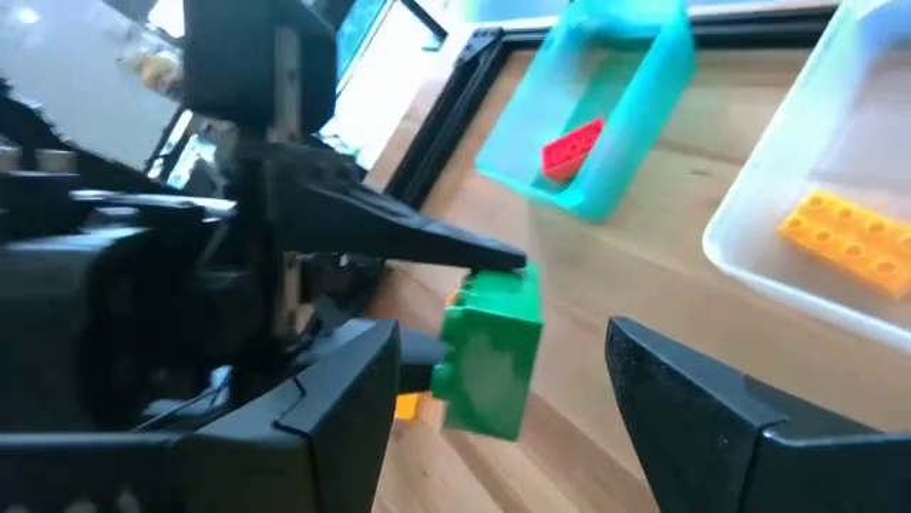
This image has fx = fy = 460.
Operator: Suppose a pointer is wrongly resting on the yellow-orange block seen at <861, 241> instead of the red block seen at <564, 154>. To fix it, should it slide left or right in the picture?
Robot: left
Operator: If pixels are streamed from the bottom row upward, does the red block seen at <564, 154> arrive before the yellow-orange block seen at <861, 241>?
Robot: no
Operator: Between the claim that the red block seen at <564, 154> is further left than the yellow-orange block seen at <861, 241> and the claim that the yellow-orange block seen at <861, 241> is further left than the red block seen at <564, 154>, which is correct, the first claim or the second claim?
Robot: the first claim
